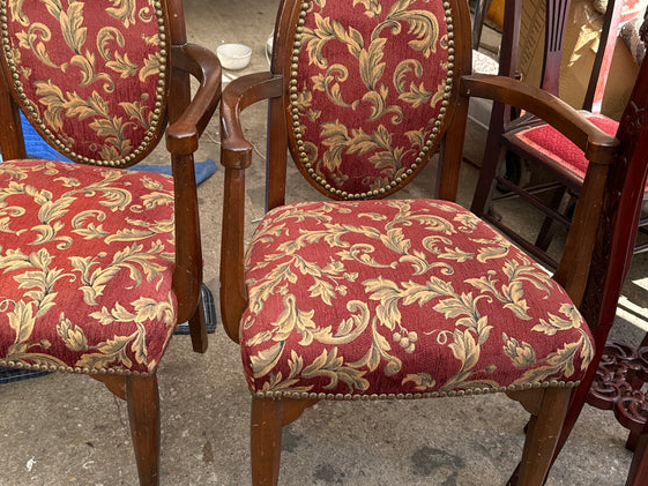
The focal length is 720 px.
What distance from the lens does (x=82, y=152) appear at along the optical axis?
4.89ft

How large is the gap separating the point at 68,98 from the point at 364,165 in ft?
2.02

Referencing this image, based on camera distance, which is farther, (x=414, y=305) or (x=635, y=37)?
(x=635, y=37)

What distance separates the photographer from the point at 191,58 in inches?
53.2

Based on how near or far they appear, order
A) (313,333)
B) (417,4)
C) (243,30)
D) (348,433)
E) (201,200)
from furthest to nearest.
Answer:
(243,30)
(201,200)
(348,433)
(417,4)
(313,333)

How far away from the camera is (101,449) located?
1518mm

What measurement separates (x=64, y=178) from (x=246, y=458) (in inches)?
27.5

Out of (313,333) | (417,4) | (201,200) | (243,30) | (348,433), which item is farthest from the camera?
(243,30)

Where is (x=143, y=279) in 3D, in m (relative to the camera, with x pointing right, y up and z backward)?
(-0.29, -0.06, -1.14)

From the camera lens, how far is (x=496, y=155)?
1.92 metres

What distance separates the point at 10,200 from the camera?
129cm

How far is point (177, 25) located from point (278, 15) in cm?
20

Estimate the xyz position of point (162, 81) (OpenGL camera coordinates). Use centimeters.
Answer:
(-32, 32, -141)

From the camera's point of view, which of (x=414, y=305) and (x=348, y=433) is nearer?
(x=414, y=305)

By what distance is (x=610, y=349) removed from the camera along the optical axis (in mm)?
1382

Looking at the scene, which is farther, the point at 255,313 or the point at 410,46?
the point at 410,46

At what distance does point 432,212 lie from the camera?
4.63 ft

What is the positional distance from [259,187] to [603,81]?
1.12m

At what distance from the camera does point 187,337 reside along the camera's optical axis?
6.06 ft

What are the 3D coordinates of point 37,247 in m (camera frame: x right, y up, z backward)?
(-0.48, -0.01, -1.18)

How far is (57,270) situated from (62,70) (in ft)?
1.58

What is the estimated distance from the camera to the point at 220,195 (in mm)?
2345

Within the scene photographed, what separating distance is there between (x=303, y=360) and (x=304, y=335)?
4 cm
